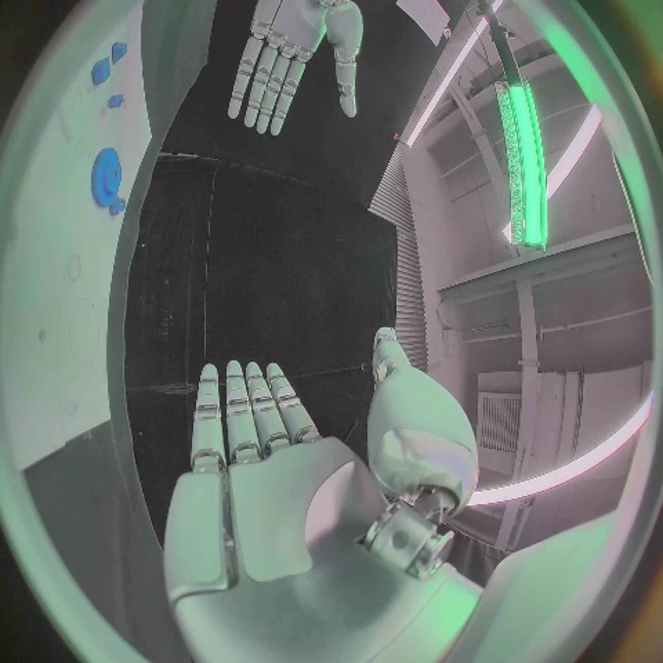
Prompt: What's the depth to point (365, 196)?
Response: 42.1 inches or so.

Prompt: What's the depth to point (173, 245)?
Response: 23.1 inches or so.

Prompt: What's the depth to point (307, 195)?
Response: 35.5 inches or so.

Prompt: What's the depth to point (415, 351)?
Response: 57.3 inches or so.

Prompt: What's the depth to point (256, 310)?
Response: 30.3 inches or so.

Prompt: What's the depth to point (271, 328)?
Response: 31.4 inches or so.

